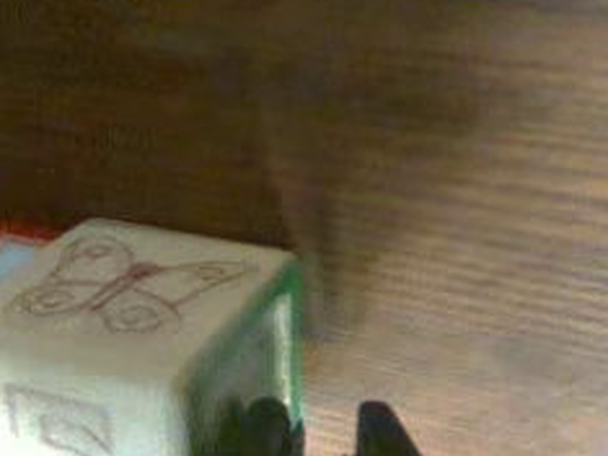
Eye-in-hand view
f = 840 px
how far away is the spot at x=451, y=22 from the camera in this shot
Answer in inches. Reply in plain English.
The spot at x=451, y=22 sits 3.3 in from the camera.

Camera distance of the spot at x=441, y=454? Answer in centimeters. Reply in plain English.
The spot at x=441, y=454 appears at a camera distance of 11.5 cm.

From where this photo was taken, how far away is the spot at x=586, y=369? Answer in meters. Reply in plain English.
The spot at x=586, y=369 sits 0.100 m from the camera.

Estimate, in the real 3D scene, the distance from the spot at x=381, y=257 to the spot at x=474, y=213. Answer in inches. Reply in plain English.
From the spot at x=381, y=257 to the spot at x=474, y=213 it is 0.5 in.

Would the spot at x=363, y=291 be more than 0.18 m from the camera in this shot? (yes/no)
no

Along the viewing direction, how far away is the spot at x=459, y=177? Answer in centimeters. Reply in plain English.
The z-distance from the camera to the spot at x=459, y=177 is 9.3 cm.

